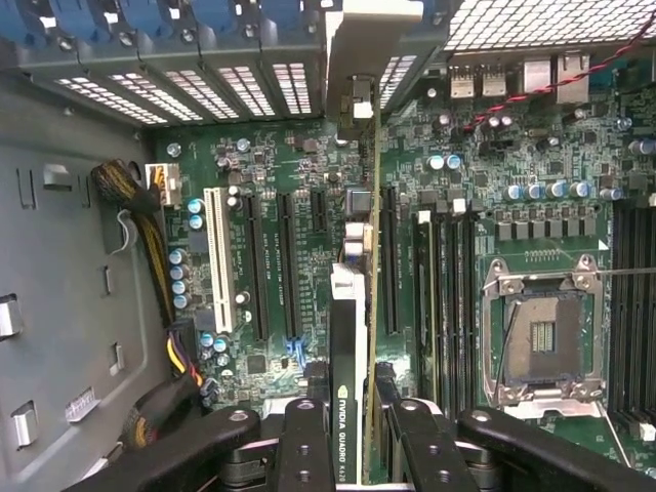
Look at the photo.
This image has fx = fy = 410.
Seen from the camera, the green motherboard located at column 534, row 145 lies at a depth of 24.1cm.
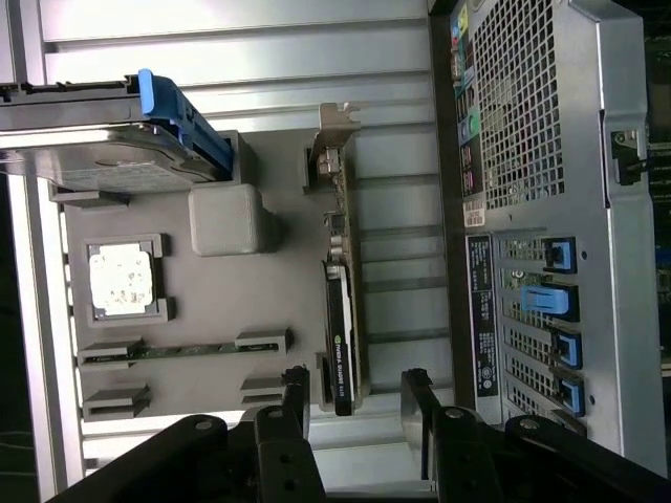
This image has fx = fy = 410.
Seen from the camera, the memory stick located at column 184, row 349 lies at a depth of 30.1cm.
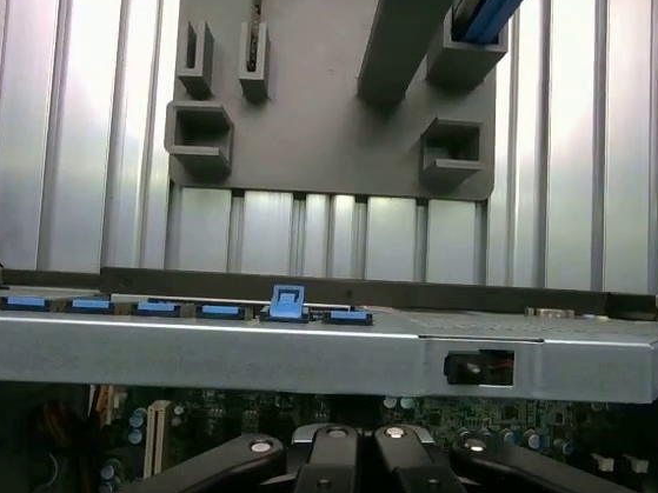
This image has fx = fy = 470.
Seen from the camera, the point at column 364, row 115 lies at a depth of 30.4cm.
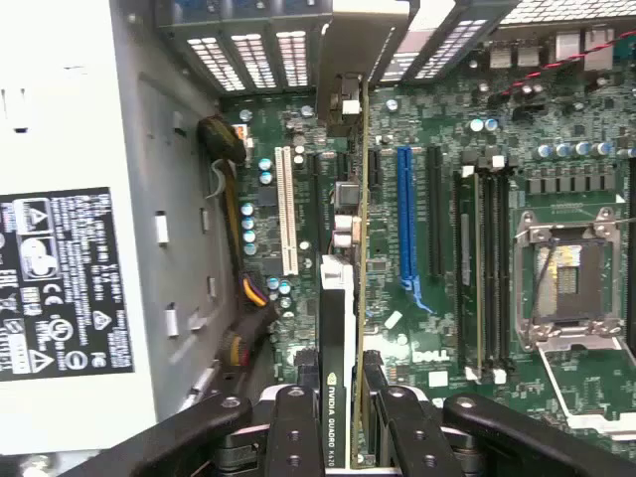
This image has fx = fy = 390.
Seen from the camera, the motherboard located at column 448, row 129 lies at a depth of 27.7cm.
